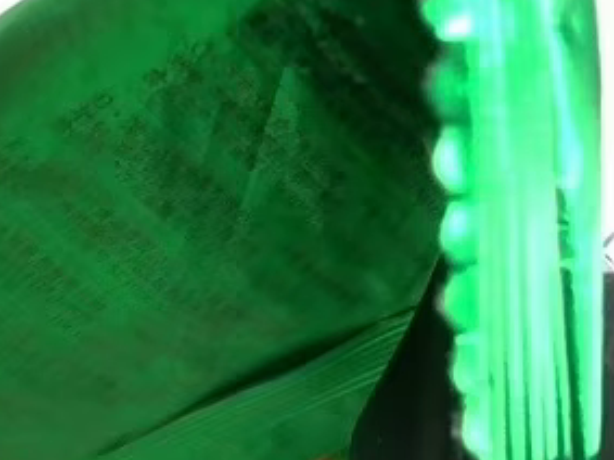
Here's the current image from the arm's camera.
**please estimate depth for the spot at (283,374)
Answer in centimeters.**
Approximately 11.7cm

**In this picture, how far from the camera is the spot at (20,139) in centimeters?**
Approximately 9.2cm

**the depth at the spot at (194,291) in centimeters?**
Approximately 10.7cm

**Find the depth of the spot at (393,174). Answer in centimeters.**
Approximately 9.7cm

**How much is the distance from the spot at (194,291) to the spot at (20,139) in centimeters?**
Approximately 2.7cm

